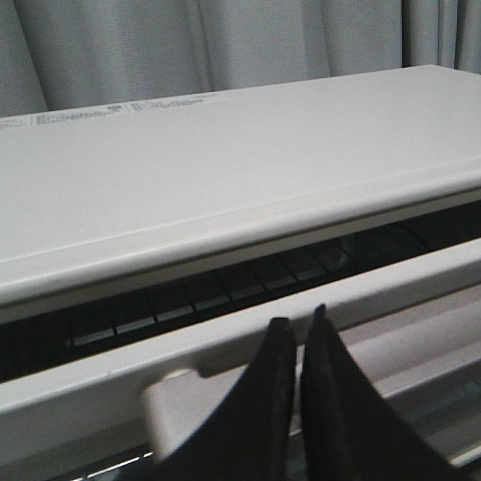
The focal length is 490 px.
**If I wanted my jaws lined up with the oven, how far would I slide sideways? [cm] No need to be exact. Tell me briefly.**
It comes to 6 centimeters right.

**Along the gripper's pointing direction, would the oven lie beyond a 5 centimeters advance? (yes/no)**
yes

